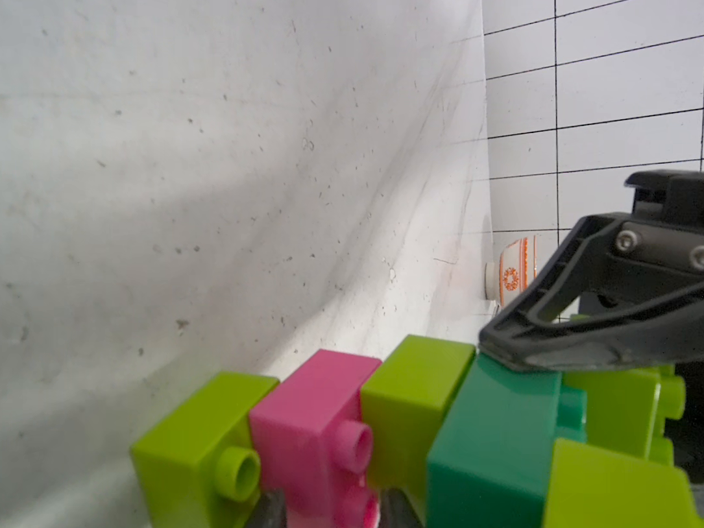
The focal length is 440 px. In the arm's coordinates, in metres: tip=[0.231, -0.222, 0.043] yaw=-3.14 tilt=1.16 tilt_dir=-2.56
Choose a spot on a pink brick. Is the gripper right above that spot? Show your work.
Pink brick: at (310, 431)
Going straight down, the gripper lands at: (306, 507)
Error right in the picture ≈ -0.007 m
Error up in the picture ≈ 0.018 m
Picture right, in the arm's axes = (cos(yaw), sin(yaw)) = (cos(-3.14), sin(-3.14)) = (-1.000, -0.002)
Picture up, in the arm's axes = (-sin(yaw), cos(yaw)) = (0.002, -1.000)
Move = error right × picture right + error up × picture up = -0.007 × (-1.000, -0.002) + 0.018 × (0.002, -1.000) = (0.007, -0.018) m
New position = tip + move = (0.231, -0.222) + (0.007, -0.018) = (0.238, -0.240) m
Distance to move = √(0.007² + (-0.018)²) = 0.019 m
Lined up (within 0.02 m)? 0.019 < 0.02, so yes
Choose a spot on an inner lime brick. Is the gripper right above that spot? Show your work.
Inner lime brick: at (410, 395)
Going straight down, the gripper lands at: (306, 507)
Error right in the picture ≈ 0.011 m
Error up in the picture ≈ 0.022 m
Picture right, in the arm's axes = (cos(yaw), sin(yaw)) = (cos(-3.14), sin(-3.14)) = (-1.000, -0.002)
Picture up, in the arm's axes = (-sin(yaw), cos(yaw)) = (0.002, -1.000)
Move = error right × picture right + error up × picture up = 0.011 × (-1.000, -0.002) + 0.022 × (0.002, -1.000) = (-0.011, -0.022) m
New position = tip + move = (0.231, -0.222) + (-0.011, -0.022) = (0.220, -0.244) m
Distance to move = √((-0.011)² + (-0.022)²) = 0.025 m
Lined up (within 0.02 m)? 0.025 ≥ 0.02, so no
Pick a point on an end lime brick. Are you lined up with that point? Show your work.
End lime brick: at (196, 478)
Going straight down, the gripper lands at: (306, 507)
Error right in the picture ≈ -0.021 m
Error up in the picture ≈ 0.011 m
Picture right, in the arm's axes = (cos(yaw), sin(yaw)) = (cos(-3.14), sin(-3.14)) = (-1.000, -0.002)
Picture up, in the arm's axes = (-sin(yaw), cos(yaw)) = (0.002, -1.000)
Move = error right × picture right + error up × picture up = -0.021 × (-1.000, -0.002) + 0.011 × (0.002, -1.000) = (0.021, -0.011) m
New position = tip + move = (0.231, -0.222) + (0.021, -0.011) = (0.252, -0.233) m
Distance to move = √(0.021² + (-0.011)²) = 0.024 m
Lined up (within 0.02 m)? 0.024 ≥ 0.02, so no
